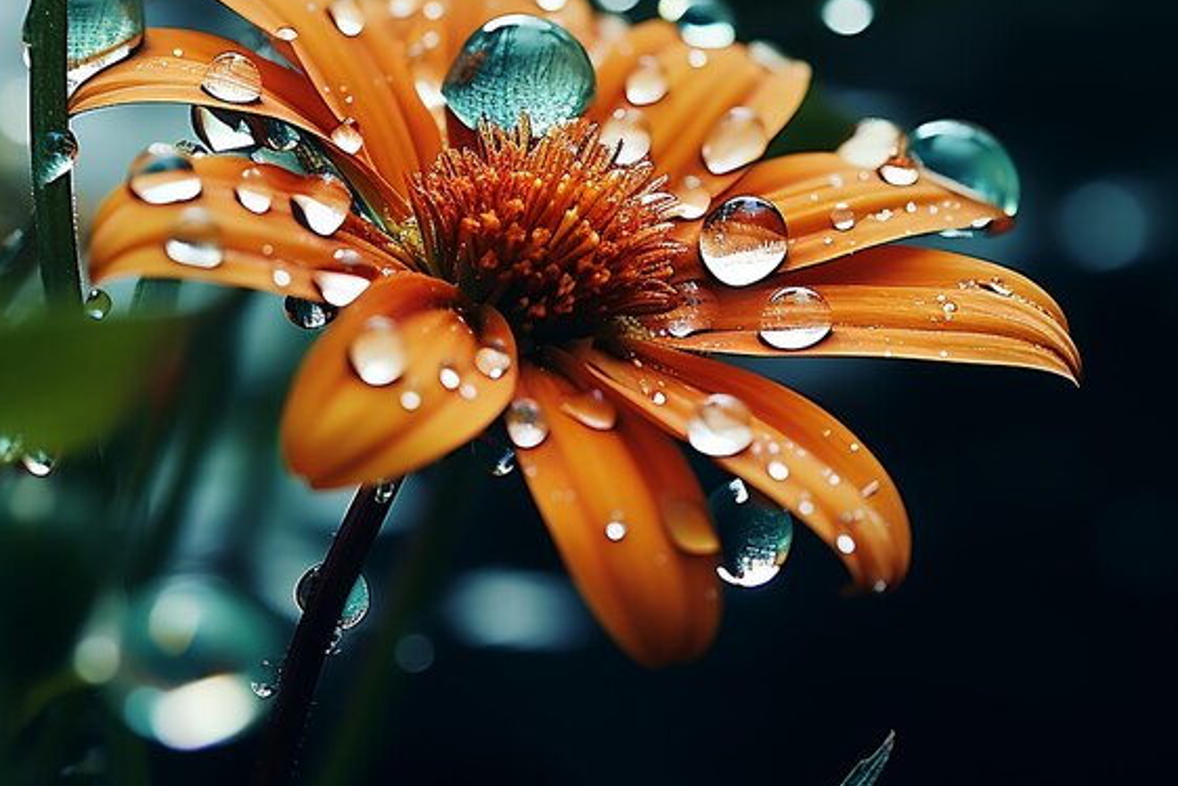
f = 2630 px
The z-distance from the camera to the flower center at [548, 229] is 17.0cm.
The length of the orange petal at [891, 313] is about 2.5cm.
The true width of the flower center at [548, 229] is 1.7cm.
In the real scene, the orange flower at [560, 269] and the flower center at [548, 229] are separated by 0.3cm, point to point.
